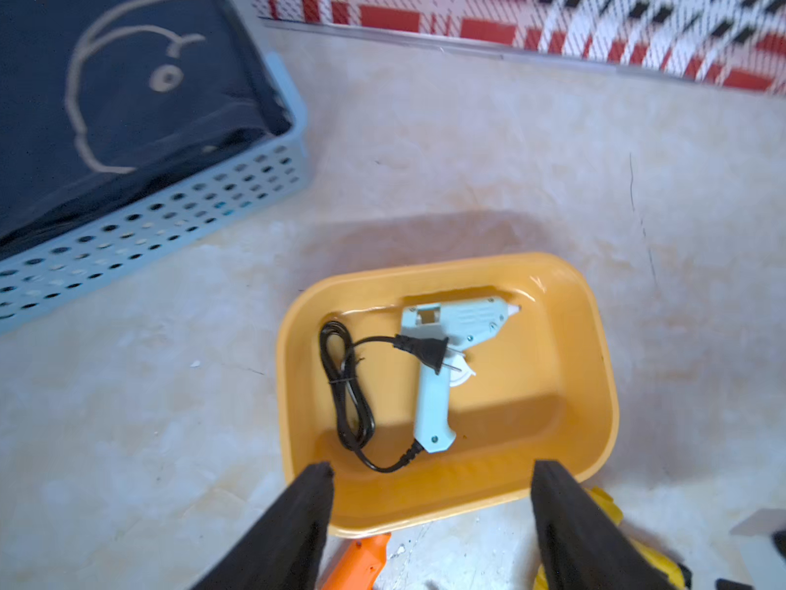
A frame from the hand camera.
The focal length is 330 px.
How far forward along the gripper's pointing direction does the pale-blue glue gun at (456, 322) sit relative to the gripper's fingertips? Roughly is fine.
Roughly 0.18 meters ahead of the tips.

Is the pale-blue glue gun at (456, 322) positioned to the left or right of the gripper in this frame?
My answer: right.

